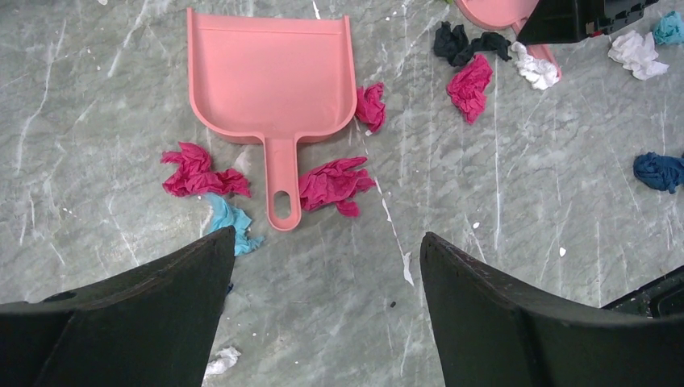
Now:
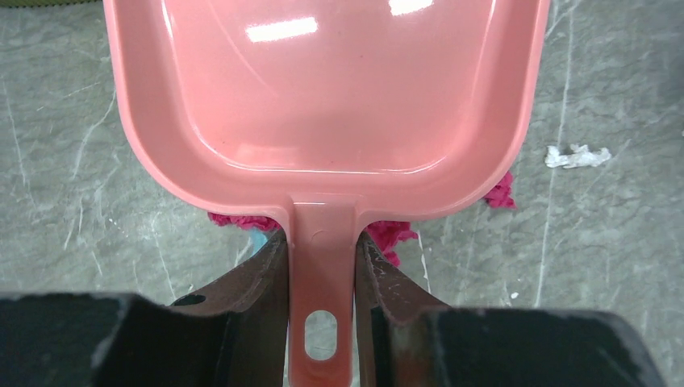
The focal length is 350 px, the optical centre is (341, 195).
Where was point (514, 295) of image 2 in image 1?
[475, 225]
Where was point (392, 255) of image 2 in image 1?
[352, 203]
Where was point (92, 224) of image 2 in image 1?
[46, 216]
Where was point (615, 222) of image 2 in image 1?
[558, 144]
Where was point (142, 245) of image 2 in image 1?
[102, 229]
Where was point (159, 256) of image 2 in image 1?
[121, 238]
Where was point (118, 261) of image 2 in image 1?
[79, 249]
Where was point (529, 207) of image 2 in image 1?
[477, 141]
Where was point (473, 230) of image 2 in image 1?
[427, 170]
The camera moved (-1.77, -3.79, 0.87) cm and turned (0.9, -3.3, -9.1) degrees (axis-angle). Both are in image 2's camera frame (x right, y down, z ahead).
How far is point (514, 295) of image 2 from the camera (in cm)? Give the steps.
Match in image 1: (475, 225)
Lens distortion: small
Without the rotation = (475, 225) rotated by (-0.9, 3.3, 9.1) degrees = (492, 254)
Parallax in y = 254 - 295 = -41 px
Pixels from centre = 254 - 195 = 59 px
Depth = (focal length × move down - pixels from centre × move ahead) / parallax = (350 × (-3.79) - 59 × 0.87) / (-41) = (-1326.5 - 51.33) / (-41) = -1377.83 / (-41) = 33.6 cm
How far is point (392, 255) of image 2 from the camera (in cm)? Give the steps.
Match in image 1: (352, 203)
Lens distortion: small
Without the rotation = (352, 203) rotated by (-0.9, 3.3, 9.1) degrees = (370, 212)
Parallax in y = 212 - 255 = -43 px
Pixels from centre = 212 - 195 = 17 px
Depth = (focal length × move down - pixels from centre × move ahead) / parallax = (350 × (-3.79) - 17 × 0.87) / (-43) = (-1326.5 - 14.79) / (-43) = -1341.29 / (-43) = 31.2 cm
